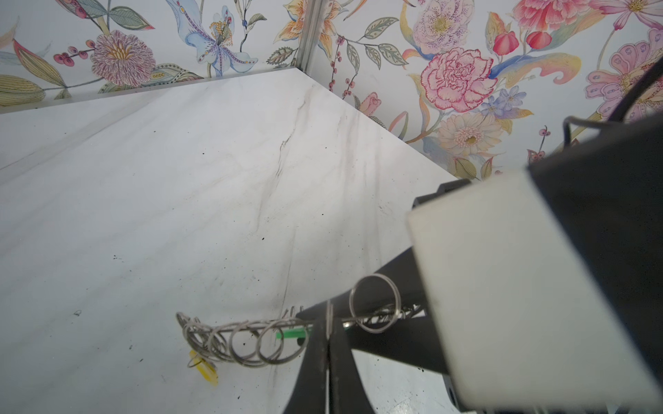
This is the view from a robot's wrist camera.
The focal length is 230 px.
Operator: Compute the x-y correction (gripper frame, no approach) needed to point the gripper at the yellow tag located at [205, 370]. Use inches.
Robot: The in-plane displacement from the gripper axis to the yellow tag located at [205, 370] amounts to 4.0 inches left and 4.8 inches down.
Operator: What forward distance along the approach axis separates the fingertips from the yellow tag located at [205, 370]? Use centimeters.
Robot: 5.6 centimeters more.
